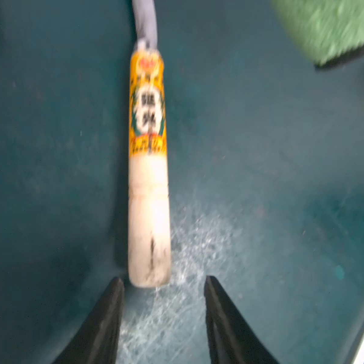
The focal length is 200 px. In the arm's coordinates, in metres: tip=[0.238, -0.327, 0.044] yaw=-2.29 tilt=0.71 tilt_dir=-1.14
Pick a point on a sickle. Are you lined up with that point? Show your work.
Sickle: at (149, 189)
Going straight down, the gripper lands at: (159, 286)
Error right in the image ≈ -0.007 m
Error up in the image ≈ 0.046 m
Image right, in the arm's axes = (cos(yaw), sin(yaw)) = (cos(-2.29), sin(-2.29)) = (-0.659, -0.752)
Image up, in the arm's axes = (-sin(yaw), cos(yaw)) = (0.752, -0.659)
Move = error right × image right + error up × image up = -0.007 × (-0.659, -0.752) + 0.046 × (0.752, -0.659) = (0.039, -0.025) m
New position = tip + move = (0.238, -0.327) + (0.039, -0.025) = (0.277, -0.352) m
Length of the move = √(0.039² + (-0.025)²) = 0.046 m
Lined up (within 0.02 m)? 0.046 ≥ 0.02, so no
